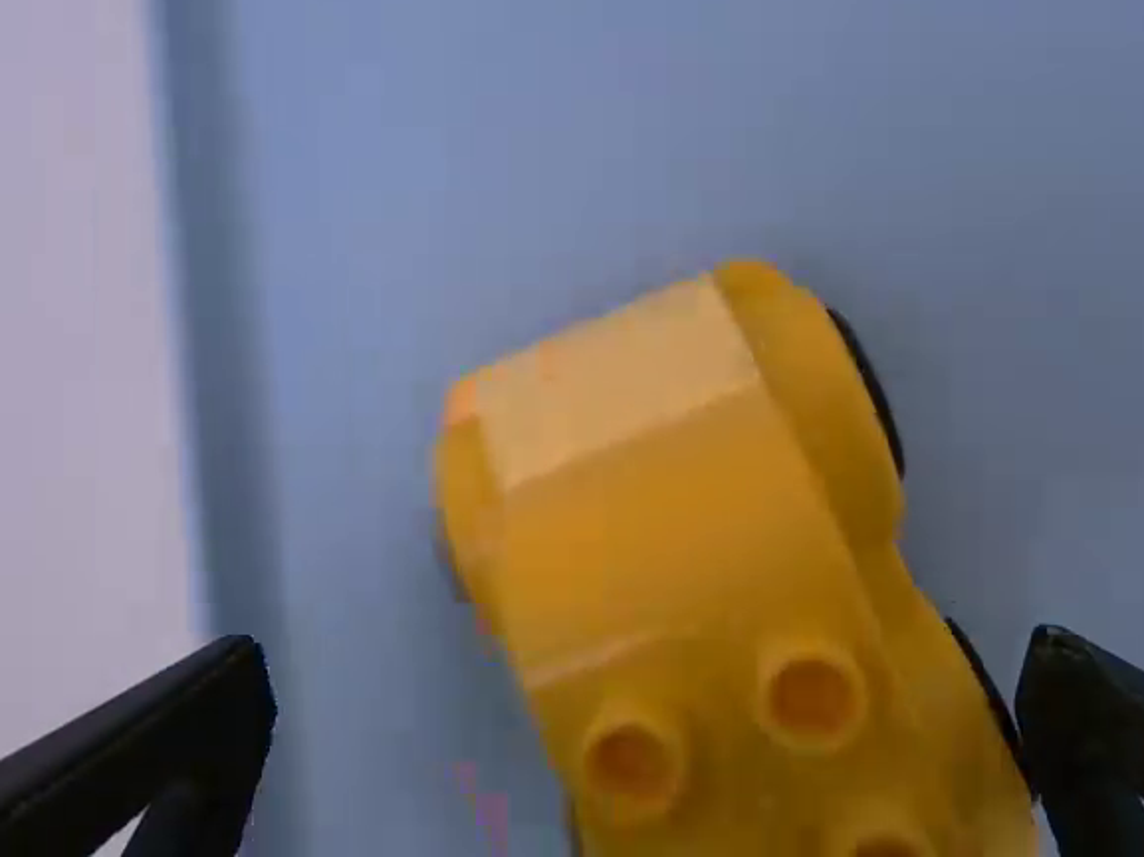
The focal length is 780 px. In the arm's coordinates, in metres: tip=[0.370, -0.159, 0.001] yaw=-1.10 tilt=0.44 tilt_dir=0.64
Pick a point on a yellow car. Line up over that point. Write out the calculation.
Yellow car: at (663, 548)
Going straight down, the gripper lands at: (642, 675)
Error right in the image ≈ 0.003 m
Error up in the image ≈ 0.019 m
Image right, in the arm's axes = (cos(yaw), sin(yaw)) = (cos(-1.10), sin(-1.10)) = (0.454, -0.891)
Image up, in the arm's axes = (-sin(yaw), cos(yaw)) = (0.891, 0.454)
Move = error right * image right + error up * image up = 0.003 * (0.454, -0.891) + 0.019 * (0.891, 0.454) = (0.018, 0.006) m
Goal = tip + move = (0.370, -0.159) + (0.018, 0.006) = (0.388, -0.153) m
Length of the move = sqrt(0.018^2 + 0.006^2) = 0.019 m
Lined up already (within 0.02 m)? 0.019 < 0.02, so yes
